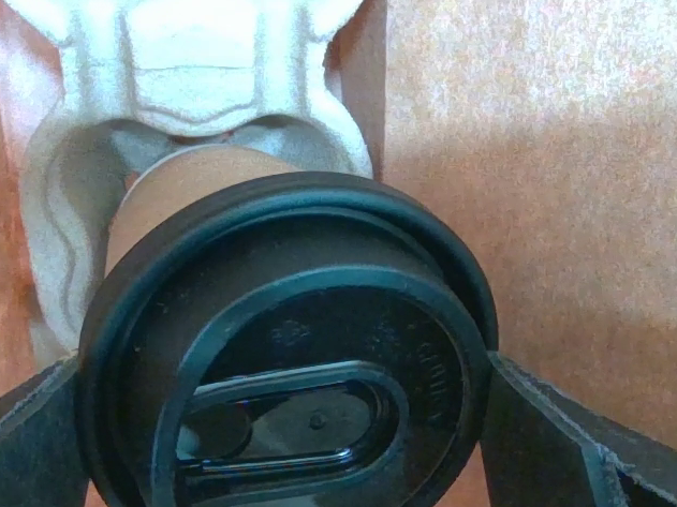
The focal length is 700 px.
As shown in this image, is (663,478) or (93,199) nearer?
(663,478)

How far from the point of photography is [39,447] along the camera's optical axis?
107 millimetres

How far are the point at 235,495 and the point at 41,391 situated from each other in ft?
0.129

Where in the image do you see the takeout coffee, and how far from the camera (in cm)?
(293, 409), 12.5 cm

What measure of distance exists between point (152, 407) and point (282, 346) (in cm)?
2.4

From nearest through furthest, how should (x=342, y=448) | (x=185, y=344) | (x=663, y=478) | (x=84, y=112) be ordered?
(x=663, y=478)
(x=185, y=344)
(x=342, y=448)
(x=84, y=112)

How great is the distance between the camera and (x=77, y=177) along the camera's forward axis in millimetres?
222

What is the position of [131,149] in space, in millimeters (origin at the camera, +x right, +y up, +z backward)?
(-67, 33, -222)

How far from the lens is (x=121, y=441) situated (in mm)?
120

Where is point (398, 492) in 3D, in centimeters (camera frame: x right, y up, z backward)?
(1.2, -4.8, -13.7)

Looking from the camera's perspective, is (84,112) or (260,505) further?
(84,112)

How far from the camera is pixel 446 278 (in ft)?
0.460

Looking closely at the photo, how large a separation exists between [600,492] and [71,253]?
19.0 centimetres

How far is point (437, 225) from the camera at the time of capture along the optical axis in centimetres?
13.5

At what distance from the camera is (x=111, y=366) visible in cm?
12.0

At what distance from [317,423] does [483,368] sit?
33 millimetres

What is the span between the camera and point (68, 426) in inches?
4.71

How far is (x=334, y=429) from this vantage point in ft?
0.426
